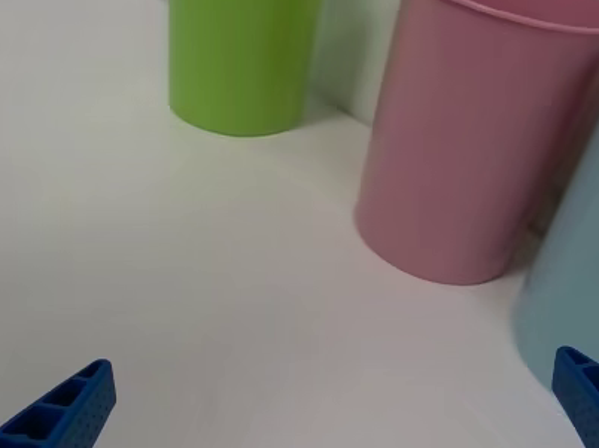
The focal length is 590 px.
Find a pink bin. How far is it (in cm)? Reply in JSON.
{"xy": [479, 90], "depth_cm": 38.4}
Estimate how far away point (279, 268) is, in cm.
46.3
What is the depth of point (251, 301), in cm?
42.9
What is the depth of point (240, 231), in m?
0.49
